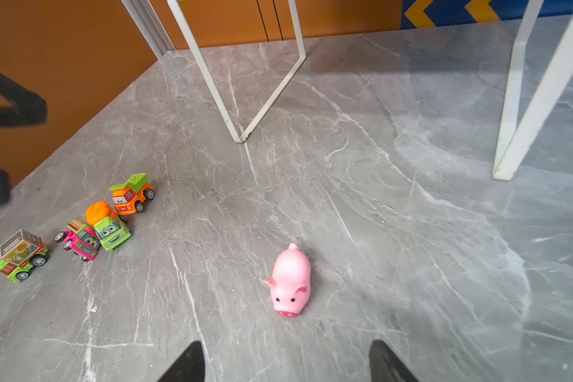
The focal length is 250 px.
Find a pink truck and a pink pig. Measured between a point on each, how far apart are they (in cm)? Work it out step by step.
Pink truck: pixel (80, 237), depth ≈ 28.1 cm
Pink pig: pixel (288, 283), depth ≈ 18.3 cm
Gap in the image plane ≈ 23.6 cm
Depth gap = 28.1 - 18.3 = 9.8 cm
Distance = sqrt(gap in the image plane^2 + depth gap^2) = sqrt(23.6^2 + 9.8^2) = 25.6 cm
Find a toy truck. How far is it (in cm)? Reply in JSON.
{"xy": [24, 251], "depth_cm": 29.8}
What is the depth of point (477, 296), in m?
0.168
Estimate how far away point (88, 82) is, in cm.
55.7
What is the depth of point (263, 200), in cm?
27.0
